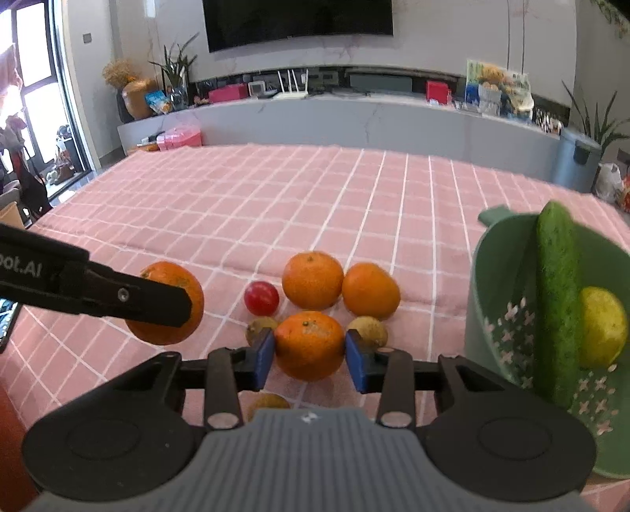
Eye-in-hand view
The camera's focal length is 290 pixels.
For the log: distance between the spot at pixel (552,304) and the spot at pixel (208,34) (centimetres)? -> 218.0 cm
the depth at the spot at pixel (208,34) (centimetres)? -> 142.0 cm
How much extra distance from the camera does the spot at pixel (91,145) have compared with the spot at pixel (295,194) (centimetres)? -> 157.3 cm
From the camera, how far is the spot at pixel (552,304) (centimetres)? -> 13.7 cm
